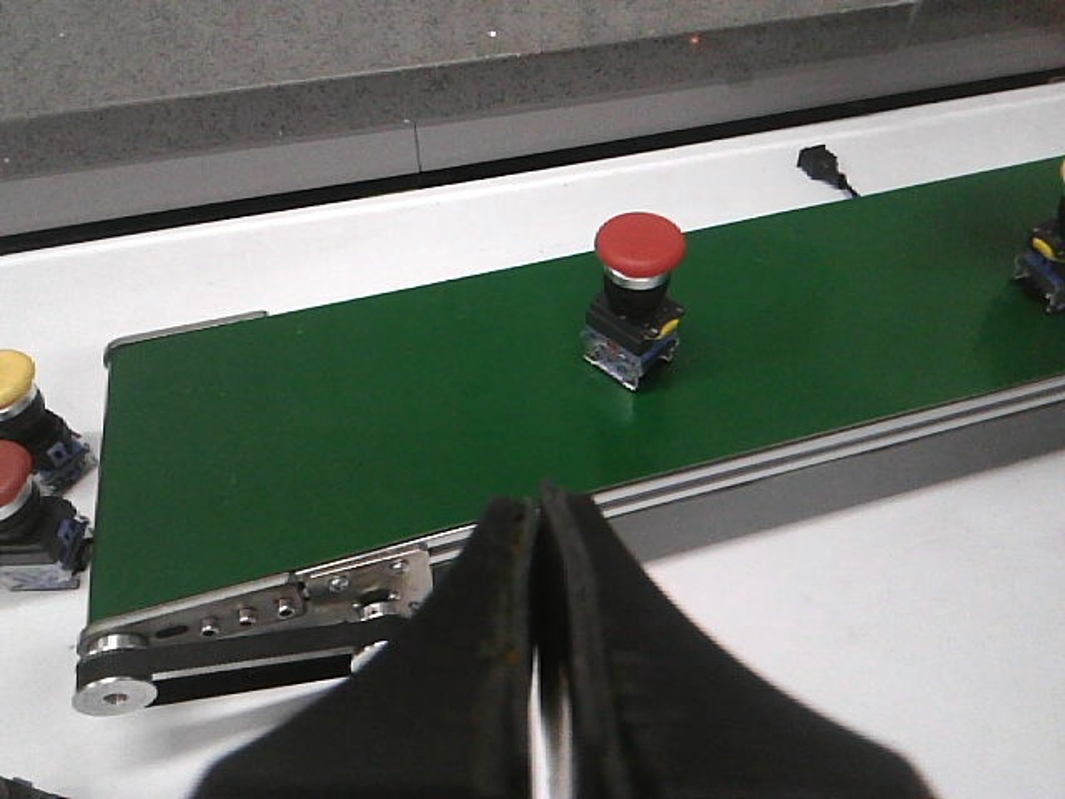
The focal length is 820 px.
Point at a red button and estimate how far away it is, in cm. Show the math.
Position in the image: (641, 245)
Endpoints: (596, 244), (684, 244)
Span in pixels = 684 − 596 = 88 px
True span ≈ 3.5 cm
Depth = focal length × true span / span in pixels = 820 × 3.5 / 88 = 32.6 cm
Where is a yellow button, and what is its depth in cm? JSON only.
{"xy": [17, 365], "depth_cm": 39.4}
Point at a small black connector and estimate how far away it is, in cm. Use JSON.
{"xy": [819, 162], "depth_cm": 61.7}
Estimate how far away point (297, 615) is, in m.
0.33
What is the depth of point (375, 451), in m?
0.36
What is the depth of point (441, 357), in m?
0.40
